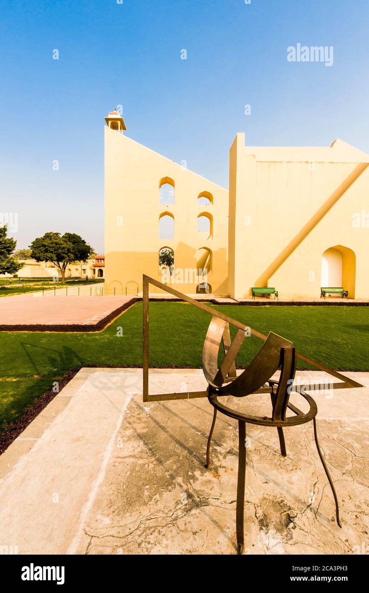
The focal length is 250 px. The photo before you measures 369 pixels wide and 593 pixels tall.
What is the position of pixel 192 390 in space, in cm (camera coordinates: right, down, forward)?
(11, 138, 369)

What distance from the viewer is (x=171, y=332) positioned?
741 centimetres

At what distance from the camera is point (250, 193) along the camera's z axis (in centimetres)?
1650

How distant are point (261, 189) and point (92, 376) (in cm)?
1625

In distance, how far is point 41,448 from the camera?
2.42 m

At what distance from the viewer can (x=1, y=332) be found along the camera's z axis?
7.42m

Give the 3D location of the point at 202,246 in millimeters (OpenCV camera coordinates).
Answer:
(1721, -4702, 23688)

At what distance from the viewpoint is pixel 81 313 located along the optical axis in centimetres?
988

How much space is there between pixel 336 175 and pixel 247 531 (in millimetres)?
20086

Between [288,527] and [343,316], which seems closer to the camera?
[288,527]

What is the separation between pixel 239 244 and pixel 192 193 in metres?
9.50

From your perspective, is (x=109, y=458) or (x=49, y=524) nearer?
(x=49, y=524)

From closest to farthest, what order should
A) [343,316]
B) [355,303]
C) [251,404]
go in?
[251,404], [343,316], [355,303]

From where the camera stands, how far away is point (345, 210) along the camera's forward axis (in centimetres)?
1577

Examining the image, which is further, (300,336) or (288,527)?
(300,336)

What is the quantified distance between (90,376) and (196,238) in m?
20.7

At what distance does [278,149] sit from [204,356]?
21470 mm

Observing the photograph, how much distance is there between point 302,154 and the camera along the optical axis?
1938 cm

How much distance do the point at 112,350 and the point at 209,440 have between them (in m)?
4.01

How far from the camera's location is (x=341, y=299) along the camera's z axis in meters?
16.1

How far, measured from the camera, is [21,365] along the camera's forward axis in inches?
182

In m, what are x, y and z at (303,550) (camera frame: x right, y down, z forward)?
(0.72, 1.55, 1.54)

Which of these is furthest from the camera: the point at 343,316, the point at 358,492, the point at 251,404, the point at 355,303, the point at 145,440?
the point at 355,303
